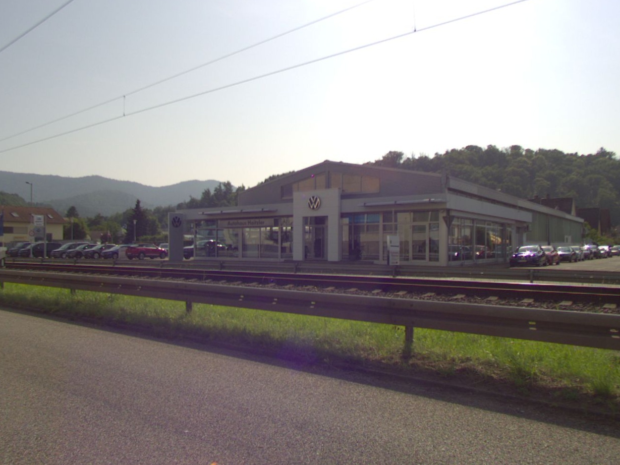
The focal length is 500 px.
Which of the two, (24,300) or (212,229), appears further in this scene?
(212,229)

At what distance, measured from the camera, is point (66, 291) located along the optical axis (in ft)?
37.6

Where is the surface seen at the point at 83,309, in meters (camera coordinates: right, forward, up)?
(-4.31, 9.35, -1.44)

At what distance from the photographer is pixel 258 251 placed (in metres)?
37.1

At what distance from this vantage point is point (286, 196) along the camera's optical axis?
129 feet

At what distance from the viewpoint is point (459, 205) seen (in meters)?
29.9

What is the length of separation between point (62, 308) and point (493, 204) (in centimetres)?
3335

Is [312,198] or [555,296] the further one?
[312,198]

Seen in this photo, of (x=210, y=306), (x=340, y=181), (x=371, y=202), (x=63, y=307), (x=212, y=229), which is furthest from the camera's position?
(x=212, y=229)

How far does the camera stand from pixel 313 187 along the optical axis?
3779 centimetres

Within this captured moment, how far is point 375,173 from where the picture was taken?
104ft

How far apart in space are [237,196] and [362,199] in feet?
37.2

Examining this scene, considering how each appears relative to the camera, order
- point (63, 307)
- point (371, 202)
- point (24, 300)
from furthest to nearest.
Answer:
1. point (371, 202)
2. point (24, 300)
3. point (63, 307)

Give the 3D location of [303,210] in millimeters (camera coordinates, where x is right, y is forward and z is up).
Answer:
(-470, 33133, 1443)

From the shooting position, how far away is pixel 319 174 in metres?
34.2

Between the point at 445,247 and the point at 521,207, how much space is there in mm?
18751

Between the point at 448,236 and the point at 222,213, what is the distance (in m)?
16.1

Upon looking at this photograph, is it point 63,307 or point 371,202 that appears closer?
point 63,307

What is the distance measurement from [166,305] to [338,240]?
23.0 metres

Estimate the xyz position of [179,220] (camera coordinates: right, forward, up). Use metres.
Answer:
(-10.40, 39.44, 0.98)

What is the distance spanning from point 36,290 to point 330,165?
23720 millimetres

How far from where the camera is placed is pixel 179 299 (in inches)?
320

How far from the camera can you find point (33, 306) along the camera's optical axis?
1039 centimetres
